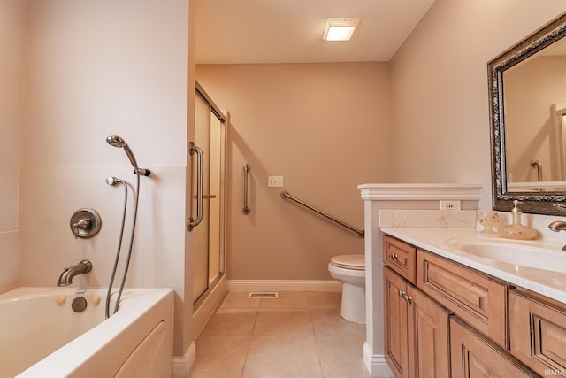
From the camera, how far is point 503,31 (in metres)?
1.28

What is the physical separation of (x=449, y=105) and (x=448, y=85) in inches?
5.4

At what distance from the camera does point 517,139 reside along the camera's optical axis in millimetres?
1197

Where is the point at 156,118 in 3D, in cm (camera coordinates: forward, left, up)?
(149, 72, 40)

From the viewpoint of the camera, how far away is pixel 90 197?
1.47 metres

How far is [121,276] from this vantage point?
145 cm

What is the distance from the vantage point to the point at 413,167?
7.46ft

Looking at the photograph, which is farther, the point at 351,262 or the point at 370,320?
the point at 351,262

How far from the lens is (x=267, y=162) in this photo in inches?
106

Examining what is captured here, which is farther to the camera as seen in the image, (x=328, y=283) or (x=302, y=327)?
(x=328, y=283)

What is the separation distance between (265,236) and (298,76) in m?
1.70

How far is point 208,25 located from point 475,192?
228 centimetres

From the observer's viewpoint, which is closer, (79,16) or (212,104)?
(79,16)

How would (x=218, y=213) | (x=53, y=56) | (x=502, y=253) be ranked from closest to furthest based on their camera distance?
(x=502, y=253) → (x=53, y=56) → (x=218, y=213)

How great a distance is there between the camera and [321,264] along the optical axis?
2664mm

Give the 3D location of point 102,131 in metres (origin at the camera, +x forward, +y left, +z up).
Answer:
(1.49, 1.03, 0.33)

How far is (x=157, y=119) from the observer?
4.88 feet

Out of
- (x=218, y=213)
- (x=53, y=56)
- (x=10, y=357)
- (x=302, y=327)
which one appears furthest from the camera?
(x=218, y=213)

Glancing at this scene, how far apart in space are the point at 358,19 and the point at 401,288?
1992mm

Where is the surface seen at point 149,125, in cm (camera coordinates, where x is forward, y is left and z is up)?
(149, 76, 36)

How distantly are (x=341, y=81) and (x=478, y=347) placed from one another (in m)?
2.54

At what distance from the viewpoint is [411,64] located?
2.25 m

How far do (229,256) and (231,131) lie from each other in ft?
4.21
